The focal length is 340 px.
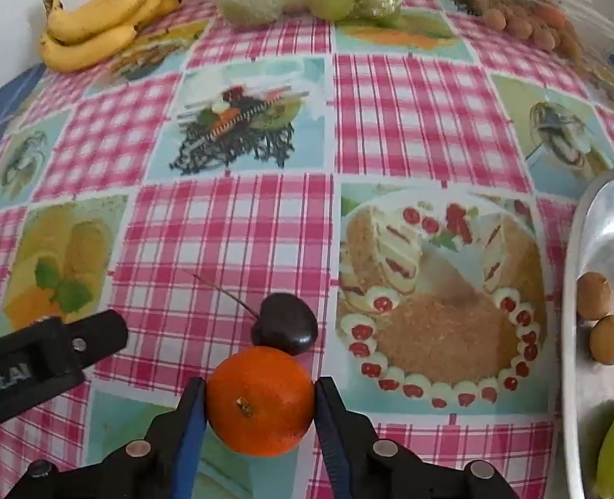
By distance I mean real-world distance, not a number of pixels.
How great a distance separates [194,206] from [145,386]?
10.5 cm

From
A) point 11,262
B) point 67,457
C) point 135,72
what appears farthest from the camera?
point 135,72

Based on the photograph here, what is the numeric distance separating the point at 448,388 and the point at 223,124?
0.206 metres

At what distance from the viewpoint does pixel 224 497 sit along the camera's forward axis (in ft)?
0.384

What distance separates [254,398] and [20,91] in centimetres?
59.3

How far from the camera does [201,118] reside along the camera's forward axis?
8.63 inches

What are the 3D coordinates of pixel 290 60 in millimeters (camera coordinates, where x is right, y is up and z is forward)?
(-8, 152, 236)

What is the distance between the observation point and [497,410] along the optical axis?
0.408ft

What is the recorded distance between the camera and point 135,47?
304 millimetres

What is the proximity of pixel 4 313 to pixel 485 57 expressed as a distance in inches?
17.52

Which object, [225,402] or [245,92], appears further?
[245,92]

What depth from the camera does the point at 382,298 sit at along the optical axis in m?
0.154

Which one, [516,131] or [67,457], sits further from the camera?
[516,131]

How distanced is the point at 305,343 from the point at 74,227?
182 mm

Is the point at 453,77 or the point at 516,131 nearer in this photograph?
the point at 516,131

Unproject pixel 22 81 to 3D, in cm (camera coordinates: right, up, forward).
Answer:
(-47.2, 33.0, 37.0)

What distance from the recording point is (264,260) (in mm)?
167

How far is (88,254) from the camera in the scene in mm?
182

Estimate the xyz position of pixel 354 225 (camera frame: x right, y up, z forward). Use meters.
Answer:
(0.024, 0.012, 0.170)

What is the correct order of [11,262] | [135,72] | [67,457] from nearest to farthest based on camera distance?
[67,457] < [11,262] < [135,72]

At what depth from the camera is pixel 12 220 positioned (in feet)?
0.690

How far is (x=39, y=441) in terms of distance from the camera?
12.9cm

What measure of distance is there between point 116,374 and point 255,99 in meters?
0.200
